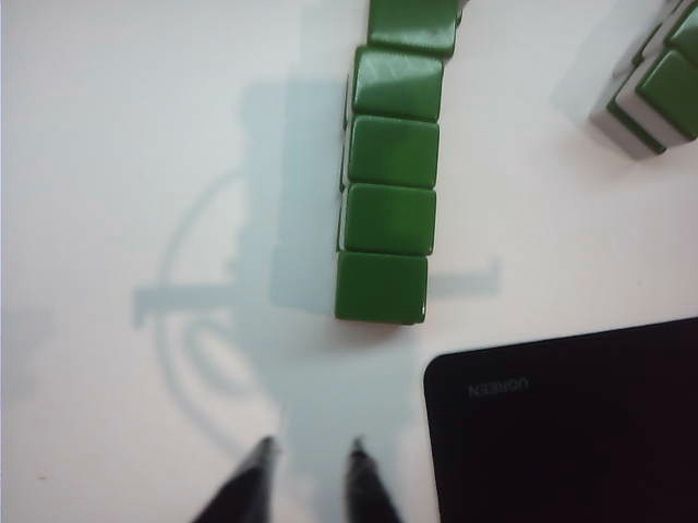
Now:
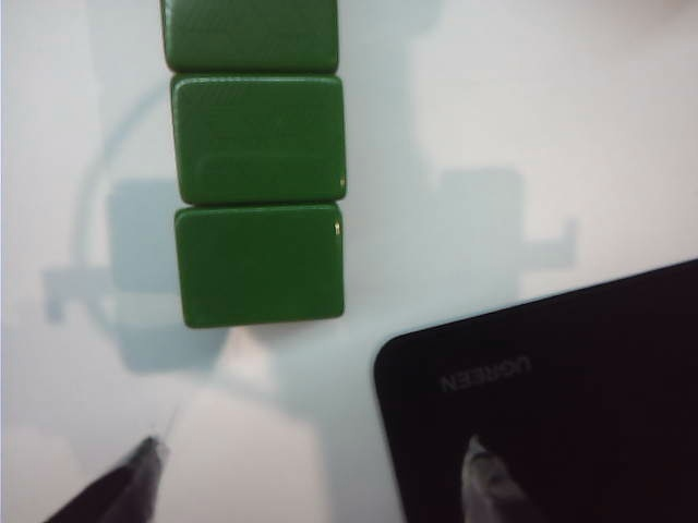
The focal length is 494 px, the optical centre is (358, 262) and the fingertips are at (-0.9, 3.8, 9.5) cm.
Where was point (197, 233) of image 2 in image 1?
[352, 265]
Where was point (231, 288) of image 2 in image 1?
[364, 298]
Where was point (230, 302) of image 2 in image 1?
[362, 306]
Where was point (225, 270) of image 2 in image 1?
[362, 287]
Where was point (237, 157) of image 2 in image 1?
[378, 226]
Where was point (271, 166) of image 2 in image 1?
[395, 233]
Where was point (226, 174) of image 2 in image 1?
[372, 235]
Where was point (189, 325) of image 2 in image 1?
[337, 317]
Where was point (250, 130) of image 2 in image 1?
[387, 213]
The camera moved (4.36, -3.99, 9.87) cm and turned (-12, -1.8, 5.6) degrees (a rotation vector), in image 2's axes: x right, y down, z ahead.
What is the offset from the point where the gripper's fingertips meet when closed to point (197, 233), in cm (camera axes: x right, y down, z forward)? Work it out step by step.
Match in image 1: (352, 265)
Lens distortion: small
With the camera's turn undone = (352, 265) rotated by (12, 1.8, -5.6) degrees = (363, 160)
Shift in x = 363 − 197 = 166 px
Pixels from centre = 363 − 358 = 5 px
Depth = (focal length × move right − pixels from centre × move ahead) ÷ shift = (494 × 4.36 − 5 × 9.87) ÷ 166 = (2153.84 − 49.35) ÷ 166 = 2104.49 ÷ 166 = 12.7 cm
Right of the camera = (x − centre x) × depth ÷ focal length = (197 − 358) × 12.7 ÷ 494 = -4.1 cm
Down from the camera = (y − centre y) × depth ÷ focal length = (233 − 262) × 12.7 ÷ 494 = -0.7 cm
From the fingertips = (right, down, depth) − fingertips = (-4.1, -0.7, 12.7) − (-0.9, 3.8, 9.5) = (-3.2, -4.5, 3.2) cm
Between the fingers? no
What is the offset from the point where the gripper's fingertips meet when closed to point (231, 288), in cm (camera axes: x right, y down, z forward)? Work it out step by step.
Match in image 1: (364, 298)
Lens distortion: small
With the camera's turn undone = (364, 298) rotated by (12, 1.8, -5.6) degrees = (378, 193)
Shift in x = 378 − 231 = 147 px
Pixels from centre = 378 − 358 = 20 px
Depth = (focal length × move right − pixels from centre × move ahead) ÷ shift = (494 × 4.36 − 20 × 9.87) ÷ 147 = (2153.84 − 197.4) ÷ 147 = 1956.44 ÷ 147 = 13.3 cm
Right of the camera = (x − centre x) × depth ÷ focal length = (231 − 358) × 13.3 ÷ 494 = -3.4 cm
Down from the camera = (y − centre y) × depth ÷ focal length = (288 − 262) × 13.3 ÷ 494 = 0.7 cm
From the fingertips = (right, down, depth) − fingertips = (-3.4, 0.7, 13.3) − (-0.9, 3.8, 9.5) = (-2.5, -3.1, 3.8) cm
Between the fingers? no
